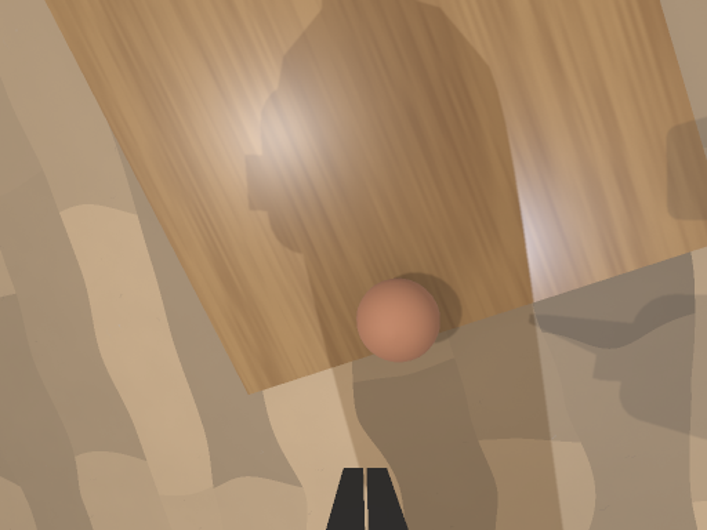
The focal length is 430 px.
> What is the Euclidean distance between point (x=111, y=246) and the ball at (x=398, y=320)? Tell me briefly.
The distance is about 18.0 centimetres.
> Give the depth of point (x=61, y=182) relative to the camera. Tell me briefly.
25.0 centimetres, roughly.
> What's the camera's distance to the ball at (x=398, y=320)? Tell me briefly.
Around 18.6 centimetres.
